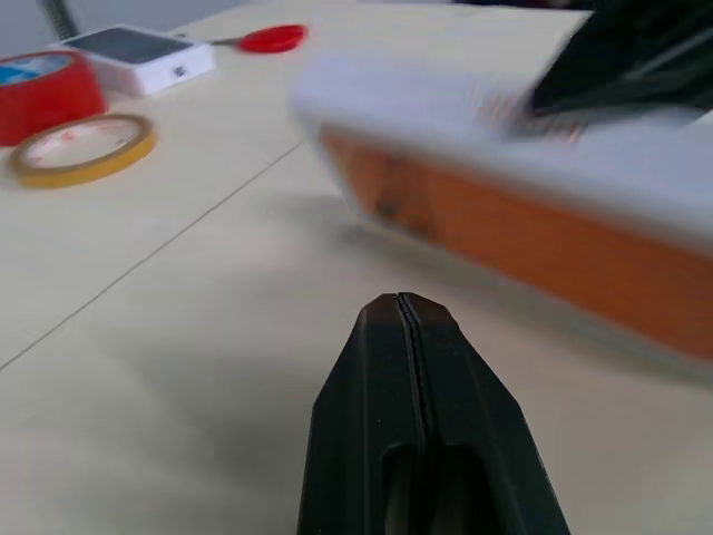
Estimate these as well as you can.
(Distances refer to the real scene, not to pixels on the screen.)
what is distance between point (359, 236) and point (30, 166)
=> ~28.6 centimetres
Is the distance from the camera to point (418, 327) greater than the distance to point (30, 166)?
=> No.
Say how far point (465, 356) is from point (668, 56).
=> It comes to 8.3 centimetres.
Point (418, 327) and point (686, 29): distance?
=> Estimated: 9.1 centimetres.
